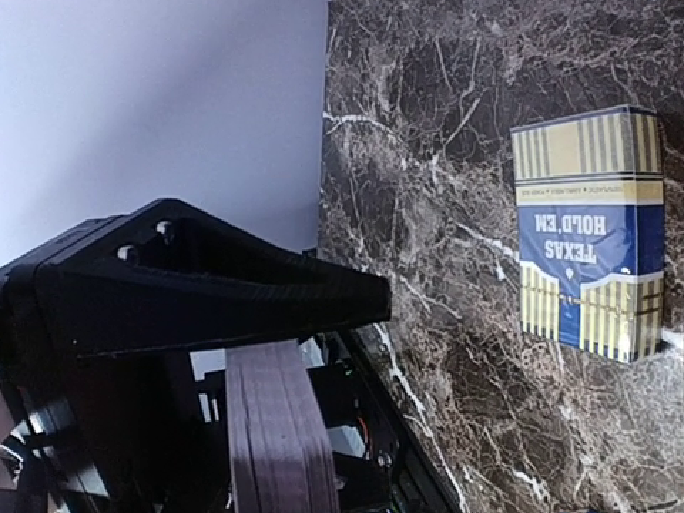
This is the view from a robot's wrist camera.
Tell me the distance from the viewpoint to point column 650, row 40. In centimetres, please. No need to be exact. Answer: 14
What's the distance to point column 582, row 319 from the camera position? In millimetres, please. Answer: 173
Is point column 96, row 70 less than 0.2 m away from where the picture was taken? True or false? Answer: False.
